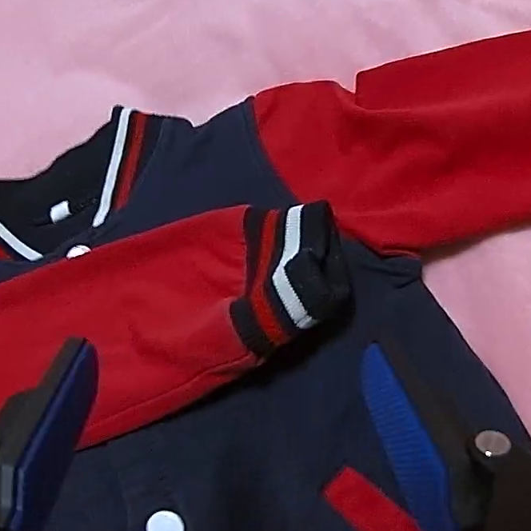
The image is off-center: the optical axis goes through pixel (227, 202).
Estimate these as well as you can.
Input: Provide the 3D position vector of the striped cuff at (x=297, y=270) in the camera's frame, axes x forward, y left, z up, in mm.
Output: 202, -28, -24
